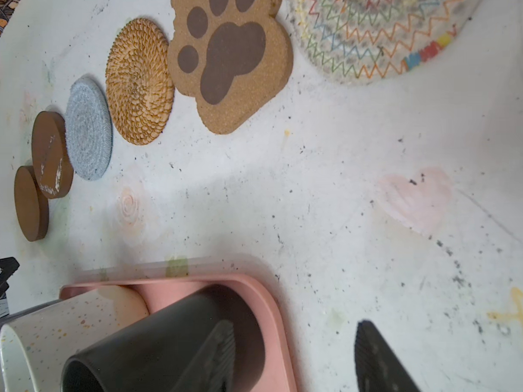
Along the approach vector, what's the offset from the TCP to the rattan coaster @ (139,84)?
Roughly 21.4 cm

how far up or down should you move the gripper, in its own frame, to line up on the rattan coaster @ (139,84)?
3.5 cm up

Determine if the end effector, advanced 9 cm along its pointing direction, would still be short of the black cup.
No

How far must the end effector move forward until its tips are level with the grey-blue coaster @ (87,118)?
Roughly 25.6 cm

